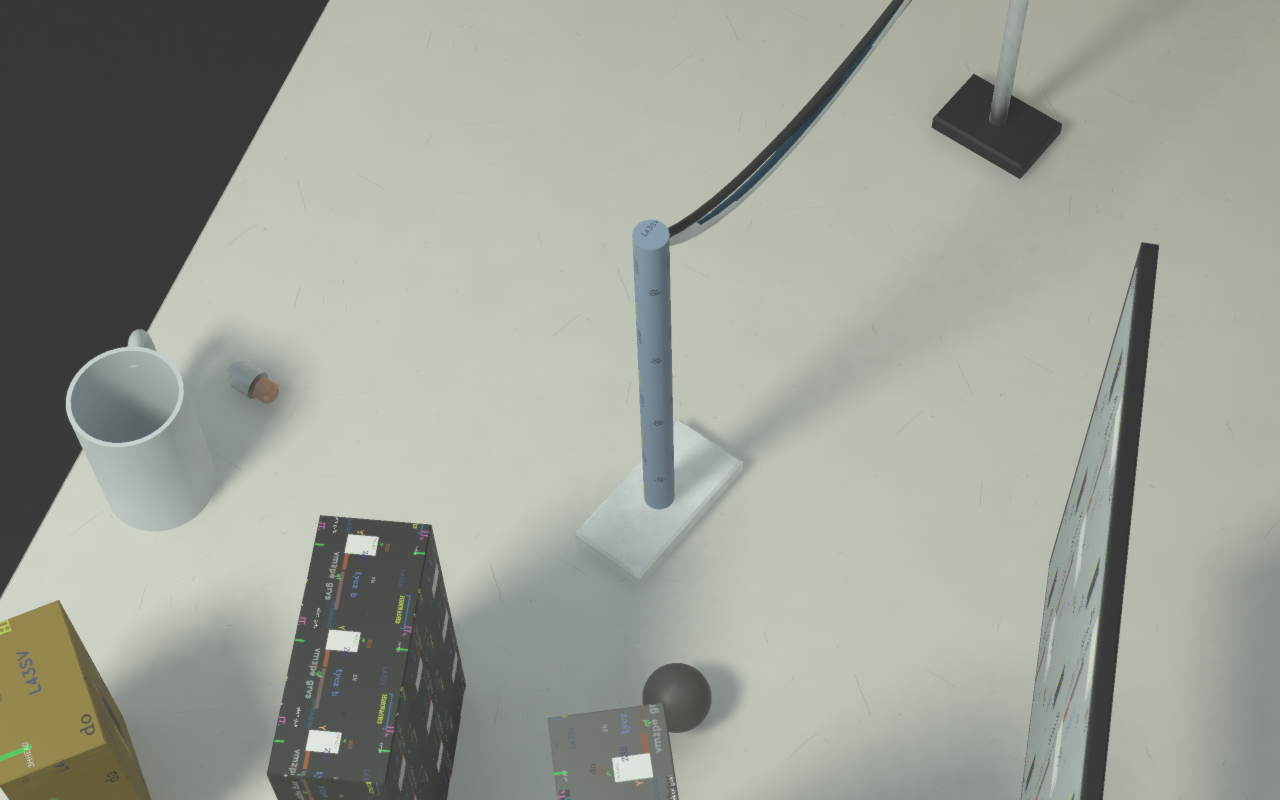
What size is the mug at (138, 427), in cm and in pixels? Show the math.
Physical size ≈ 12.6 cm
Endpoints: (104, 353), (183, 523)
Apparent size = √((183 − 104)² + (523 − 353)²) = 187 px
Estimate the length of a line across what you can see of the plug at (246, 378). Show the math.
Physical size ≈ 3.8 cm
Endpoints: (229, 367), (276, 397)
Apparent size = √((276 − 229)² + (397 − 367)²) = 56 px
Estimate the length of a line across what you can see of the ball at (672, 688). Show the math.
Physical size ≈ 4.2 cm
Endpoints: (655, 670), (702, 720)
Apparent size = √((702 − 655)² + (720 − 670)²) = 69 px
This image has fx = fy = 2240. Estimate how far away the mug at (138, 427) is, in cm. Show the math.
Depth = focal length × physical size ÷ apparent size = 2240 × 12.6 ÷ 187 = 150.9 cm
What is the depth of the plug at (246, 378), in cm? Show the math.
Depth = focal length × physical size ÷ apparent size = 2240 × 3.8 ÷ 56 = 152.0 cm
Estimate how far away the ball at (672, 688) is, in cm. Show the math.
Depth = focal length × physical size ÷ apparent size = 2240 × 4.2 ÷ 69 = 136.3 cm
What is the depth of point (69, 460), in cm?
221.7
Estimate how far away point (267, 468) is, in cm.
149.7
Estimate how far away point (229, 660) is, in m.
1.424
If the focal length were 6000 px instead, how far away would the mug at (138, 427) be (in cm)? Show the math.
Depth = focal length × physical size ÷ apparent size = 6000 × 12.6 ÷ 187 = 404.3 cm
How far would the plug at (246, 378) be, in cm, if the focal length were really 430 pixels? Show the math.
Depth = focal length × physical size ÷ apparent size = 430 × 3.8 ÷ 56 = 29.2 cm
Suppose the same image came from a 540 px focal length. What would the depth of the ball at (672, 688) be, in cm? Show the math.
Depth = focal length × physical size ÷ apparent size = 540 × 4.2 ÷ 69 = 32.9 cm
